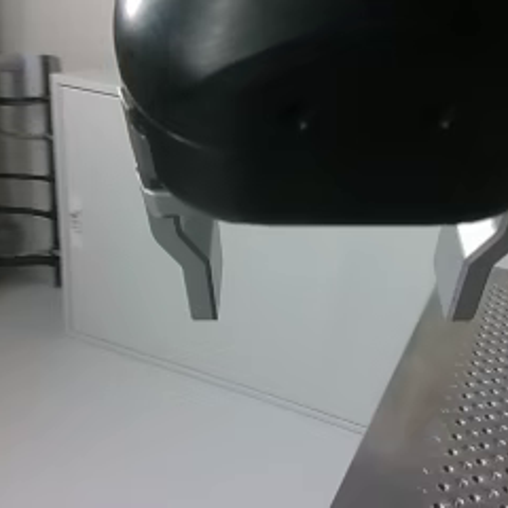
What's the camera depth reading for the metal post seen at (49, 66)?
approx. 1786 mm

